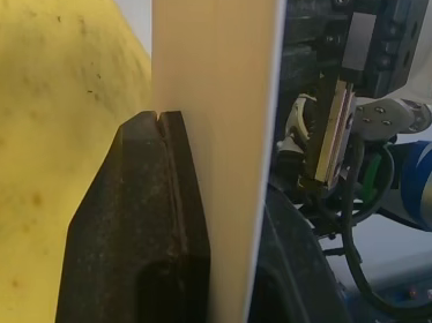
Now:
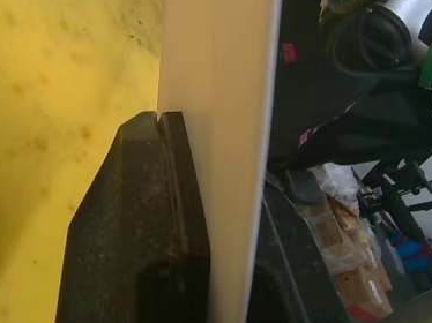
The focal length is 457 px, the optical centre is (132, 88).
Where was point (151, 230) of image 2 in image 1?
on the gripper
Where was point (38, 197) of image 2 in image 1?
out of view
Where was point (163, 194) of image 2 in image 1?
on the gripper
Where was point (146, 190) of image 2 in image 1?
on the gripper
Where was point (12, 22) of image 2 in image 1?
out of view
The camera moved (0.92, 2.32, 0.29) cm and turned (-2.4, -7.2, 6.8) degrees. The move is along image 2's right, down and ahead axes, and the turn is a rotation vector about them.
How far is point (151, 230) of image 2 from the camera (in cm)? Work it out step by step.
Same point in image 1: it moves with the camera, so can't triangulate
Depth by eye ≈ 6.2 cm
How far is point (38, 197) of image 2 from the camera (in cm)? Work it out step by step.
Same point in image 1: out of view, so can't triangulate
Depth by eye ≈ 15.9 cm
